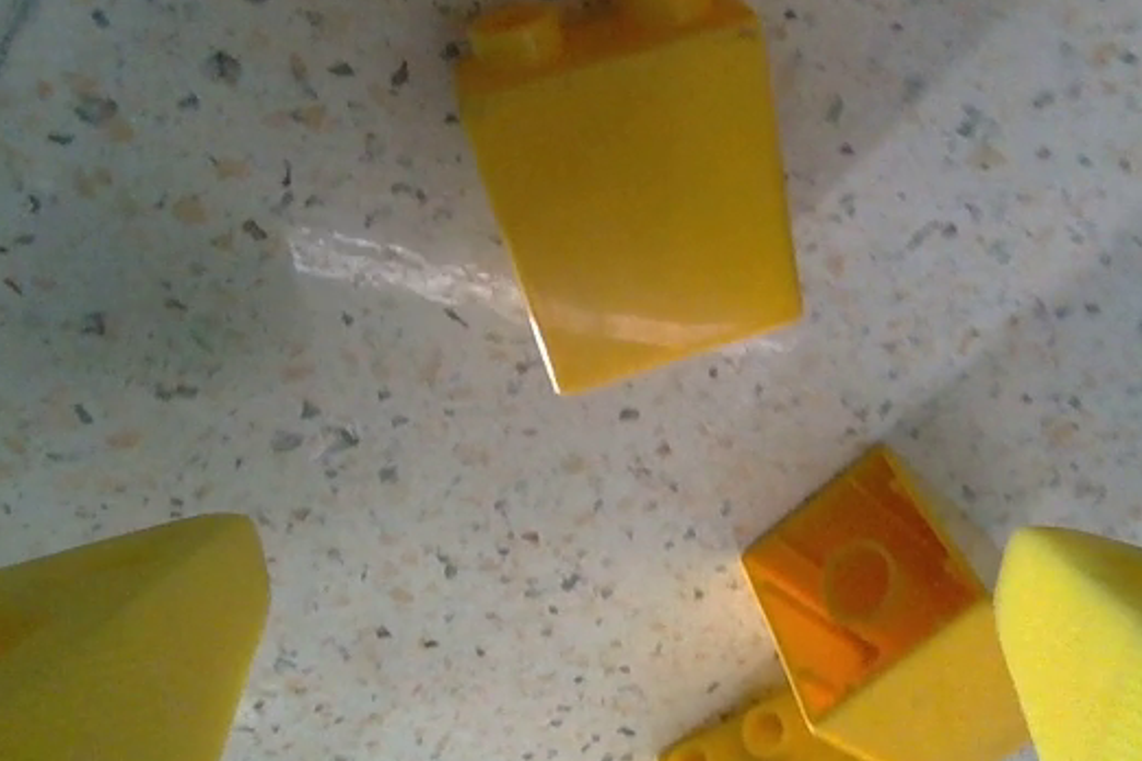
Width of the small yellow lego at (x=620, y=125) please. (Unit: cm) Leave out the unit.
3.0
